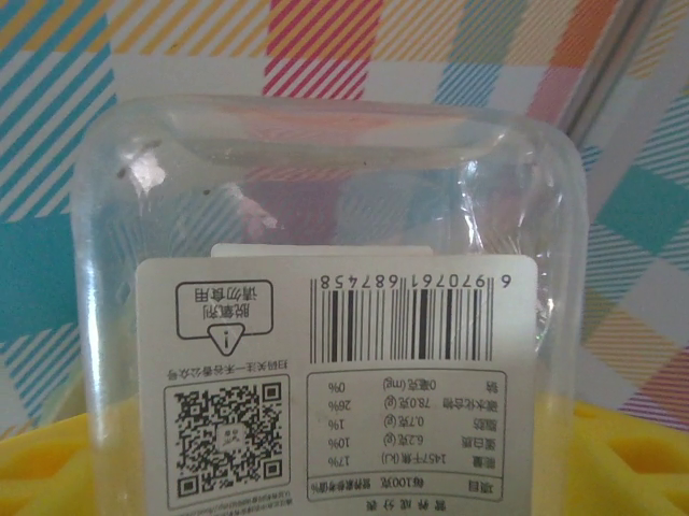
[request] Say how far pixel 504,262 is from pixel 339,424. I need it in cm.
[reply] 3.9 cm
[request] Say how far pixel 167,374 is from pixel 613,306. I need it in cm.
[reply] 66.3 cm
[request] Say how far pixel 310,353 is from pixel 610,382. I need it in cm.
[reply] 69.6 cm
[request] Say the depth of pixel 404,57. I need it in cm.
[reply] 31.7 cm
[request] Pixel 613,306 is it farther from camera than pixel 167,374?
[reply] Yes
[request] How much farther than pixel 310,353 is pixel 610,382 from the camera in cm?
[reply] 54.3 cm
[request] Guess how far pixel 504,262 is from the lens. I need it in cm.
[reply] 7.1 cm
